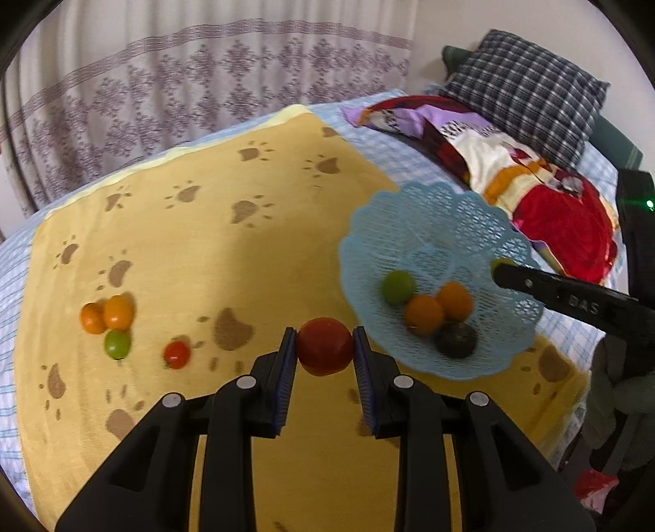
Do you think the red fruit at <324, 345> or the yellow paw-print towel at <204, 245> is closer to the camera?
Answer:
The red fruit.
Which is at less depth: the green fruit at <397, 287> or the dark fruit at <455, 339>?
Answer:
The dark fruit.
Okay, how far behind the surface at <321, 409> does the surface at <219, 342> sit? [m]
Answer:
0.030 m.
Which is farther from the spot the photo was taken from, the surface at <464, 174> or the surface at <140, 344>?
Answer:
The surface at <464, 174>.
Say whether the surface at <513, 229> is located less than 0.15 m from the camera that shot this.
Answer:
No.
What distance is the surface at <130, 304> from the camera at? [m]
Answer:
0.214 m.
